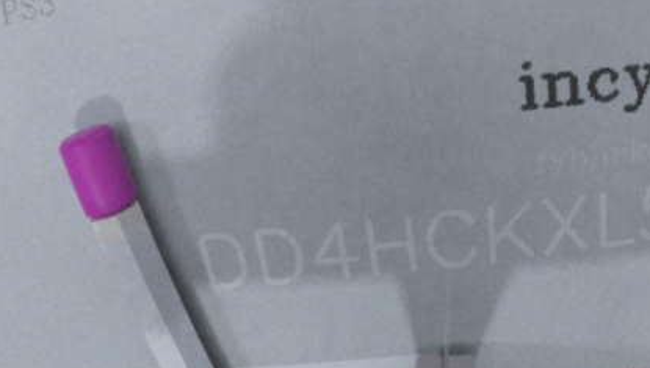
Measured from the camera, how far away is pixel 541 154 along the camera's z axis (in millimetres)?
103

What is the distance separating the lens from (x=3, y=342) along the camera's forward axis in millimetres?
129

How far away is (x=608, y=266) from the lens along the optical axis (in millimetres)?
109

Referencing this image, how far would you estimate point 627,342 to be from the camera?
0.375 ft

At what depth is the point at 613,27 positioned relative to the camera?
0.309 feet

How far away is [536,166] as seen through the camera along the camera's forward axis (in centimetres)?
10.4

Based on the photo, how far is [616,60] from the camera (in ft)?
0.32

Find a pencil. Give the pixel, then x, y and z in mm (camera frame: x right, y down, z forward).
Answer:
(163, 312), at (-28, 22, 111)
